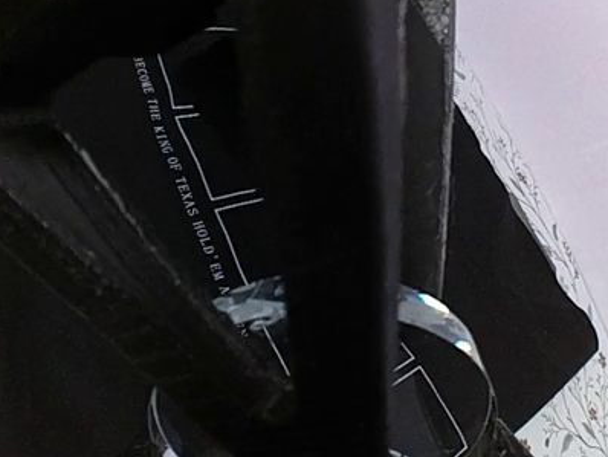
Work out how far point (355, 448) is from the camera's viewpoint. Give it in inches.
roughly 2.5 inches
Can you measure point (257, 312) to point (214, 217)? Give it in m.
roughly 0.264 metres
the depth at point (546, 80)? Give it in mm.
roughly 559 millimetres
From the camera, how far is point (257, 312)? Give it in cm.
roughly 8.5 centimetres
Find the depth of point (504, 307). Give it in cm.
roughly 44.8 centimetres
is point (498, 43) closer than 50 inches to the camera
yes
